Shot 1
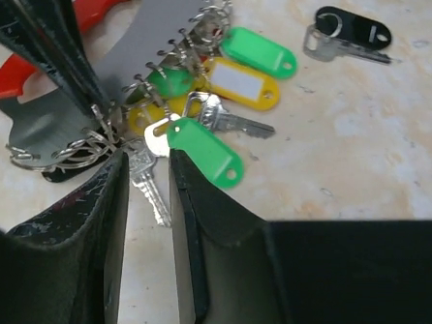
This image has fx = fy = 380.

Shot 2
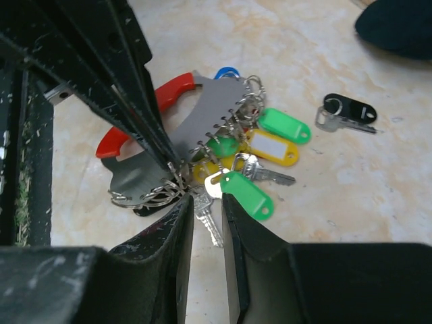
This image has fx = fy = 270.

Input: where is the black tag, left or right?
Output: right
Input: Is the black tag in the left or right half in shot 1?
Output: right
